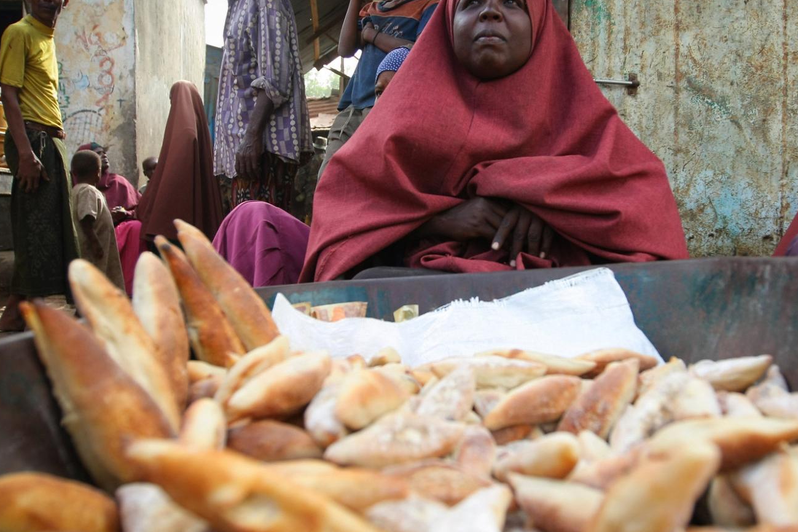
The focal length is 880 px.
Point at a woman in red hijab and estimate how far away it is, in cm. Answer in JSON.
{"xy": [492, 148], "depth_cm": 148.0}
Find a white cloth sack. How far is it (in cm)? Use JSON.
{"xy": [485, 323], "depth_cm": 101.3}
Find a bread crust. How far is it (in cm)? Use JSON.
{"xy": [19, 507], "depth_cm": 52.9}
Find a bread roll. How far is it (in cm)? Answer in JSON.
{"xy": [266, 510], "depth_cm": 49.9}
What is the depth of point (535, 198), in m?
1.392
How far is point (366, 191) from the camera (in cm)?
145.5
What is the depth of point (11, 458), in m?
0.640
